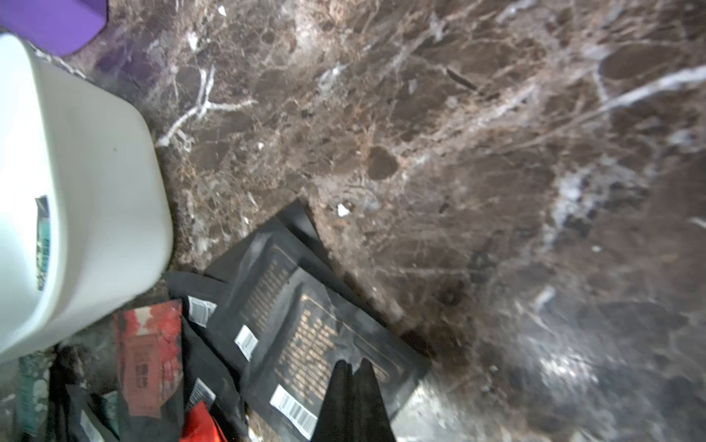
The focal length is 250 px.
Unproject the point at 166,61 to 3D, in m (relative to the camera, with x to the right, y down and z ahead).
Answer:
(-0.140, -0.118, 0.190)

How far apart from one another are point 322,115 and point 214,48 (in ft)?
0.336

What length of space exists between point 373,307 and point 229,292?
0.089 meters

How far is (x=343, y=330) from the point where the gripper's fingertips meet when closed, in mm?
28

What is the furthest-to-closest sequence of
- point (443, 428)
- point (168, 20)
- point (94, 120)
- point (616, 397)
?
point (168, 20) > point (94, 120) > point (443, 428) > point (616, 397)

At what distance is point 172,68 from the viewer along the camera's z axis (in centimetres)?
18.7

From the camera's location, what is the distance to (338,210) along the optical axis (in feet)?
0.441

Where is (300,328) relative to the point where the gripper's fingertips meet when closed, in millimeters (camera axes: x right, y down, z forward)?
(-26, -1, 35)

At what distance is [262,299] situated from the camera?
0.137 m

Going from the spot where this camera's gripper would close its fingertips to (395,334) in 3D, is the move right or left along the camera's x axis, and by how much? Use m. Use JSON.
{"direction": "right", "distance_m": 0.021}

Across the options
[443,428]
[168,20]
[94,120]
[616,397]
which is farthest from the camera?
[168,20]

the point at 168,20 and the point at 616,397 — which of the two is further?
the point at 168,20

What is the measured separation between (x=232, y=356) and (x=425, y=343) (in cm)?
11.4

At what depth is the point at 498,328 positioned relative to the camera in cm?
10.5

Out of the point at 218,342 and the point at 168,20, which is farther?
the point at 168,20

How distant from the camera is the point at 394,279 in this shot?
12.2cm

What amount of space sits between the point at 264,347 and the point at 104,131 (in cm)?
15.8

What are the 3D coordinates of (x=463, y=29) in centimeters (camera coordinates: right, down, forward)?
(5.2, -8.4, 11.3)

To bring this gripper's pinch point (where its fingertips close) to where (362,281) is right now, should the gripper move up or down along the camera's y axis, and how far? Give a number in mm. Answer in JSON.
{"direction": "up", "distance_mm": 24}

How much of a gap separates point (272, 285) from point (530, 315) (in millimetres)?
121

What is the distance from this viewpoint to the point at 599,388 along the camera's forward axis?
93 millimetres

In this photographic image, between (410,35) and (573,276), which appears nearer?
(573,276)

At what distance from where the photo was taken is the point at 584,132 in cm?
9.6

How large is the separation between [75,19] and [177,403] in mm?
298

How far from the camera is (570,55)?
0.321 ft

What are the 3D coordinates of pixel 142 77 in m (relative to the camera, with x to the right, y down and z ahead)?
(-0.167, -0.113, 0.200)

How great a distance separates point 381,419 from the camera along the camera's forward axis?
63 mm
